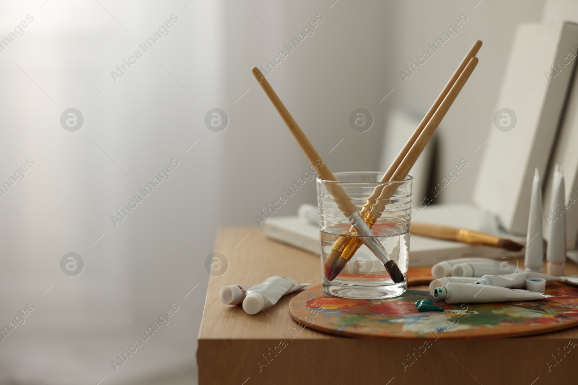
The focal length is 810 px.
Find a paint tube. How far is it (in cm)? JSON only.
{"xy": [483, 294], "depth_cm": 54.9}
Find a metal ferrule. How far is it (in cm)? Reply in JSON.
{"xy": [370, 237], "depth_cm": 54.8}
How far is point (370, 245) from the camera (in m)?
0.549
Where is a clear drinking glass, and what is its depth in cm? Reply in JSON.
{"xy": [384, 230], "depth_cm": 55.9}
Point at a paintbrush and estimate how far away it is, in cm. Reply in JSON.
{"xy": [402, 161], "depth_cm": 56.6}
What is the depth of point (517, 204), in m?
0.758
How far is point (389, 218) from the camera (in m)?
0.560
